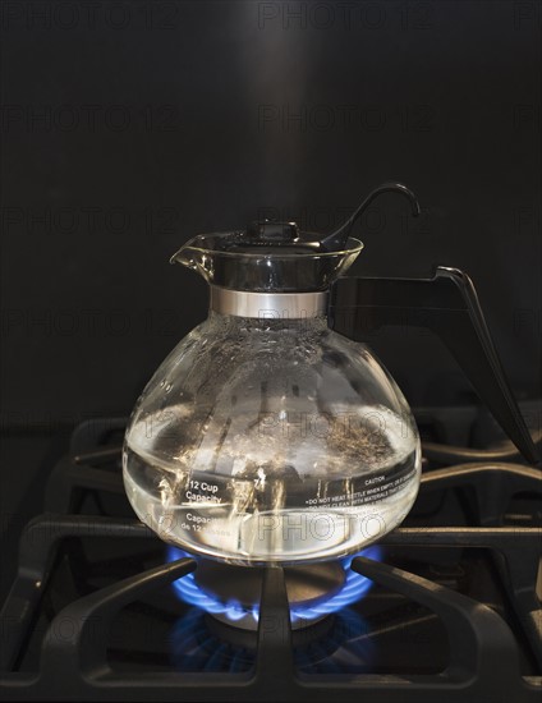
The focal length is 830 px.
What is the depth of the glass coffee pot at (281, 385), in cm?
56.0
